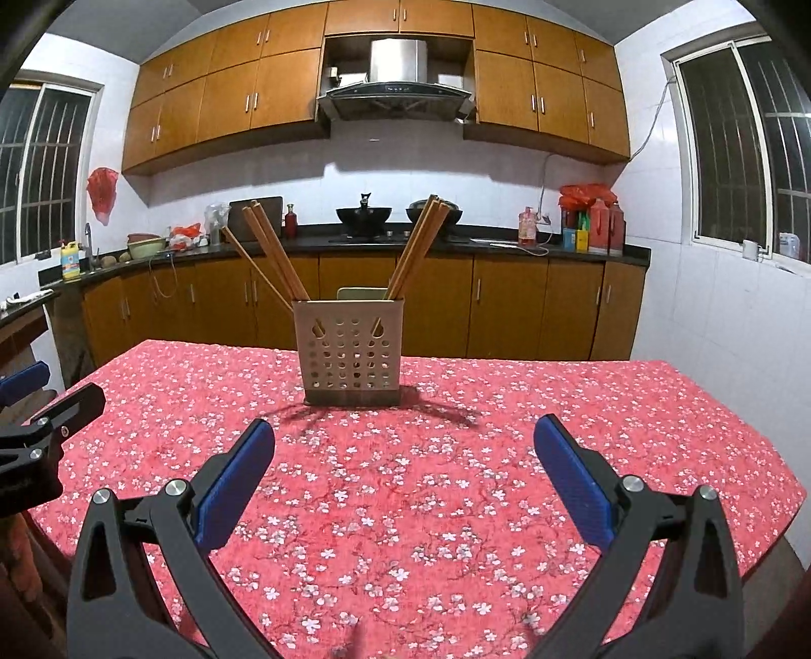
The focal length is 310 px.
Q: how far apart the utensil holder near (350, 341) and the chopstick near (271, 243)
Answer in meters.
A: ~0.147 meters
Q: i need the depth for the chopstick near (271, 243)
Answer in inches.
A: ~12.2 inches
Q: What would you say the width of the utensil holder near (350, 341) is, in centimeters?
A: ~12.8 centimeters
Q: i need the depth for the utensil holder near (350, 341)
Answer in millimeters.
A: ~371 millimeters
